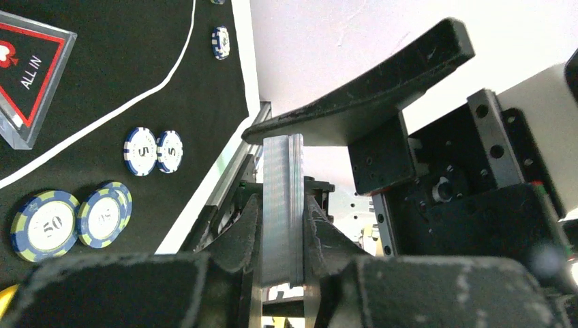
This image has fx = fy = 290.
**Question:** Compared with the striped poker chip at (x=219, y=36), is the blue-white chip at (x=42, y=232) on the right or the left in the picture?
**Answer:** left

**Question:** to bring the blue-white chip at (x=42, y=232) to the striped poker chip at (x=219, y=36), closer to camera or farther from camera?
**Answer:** farther

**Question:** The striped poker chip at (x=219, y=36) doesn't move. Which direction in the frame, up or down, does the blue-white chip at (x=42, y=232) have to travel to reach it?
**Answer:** up

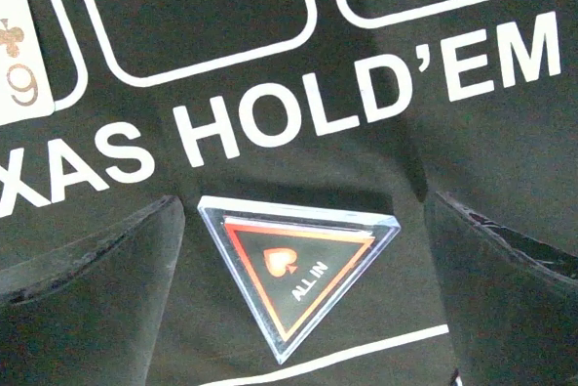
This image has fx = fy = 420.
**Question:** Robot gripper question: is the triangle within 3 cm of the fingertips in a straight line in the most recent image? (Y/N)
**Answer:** Y

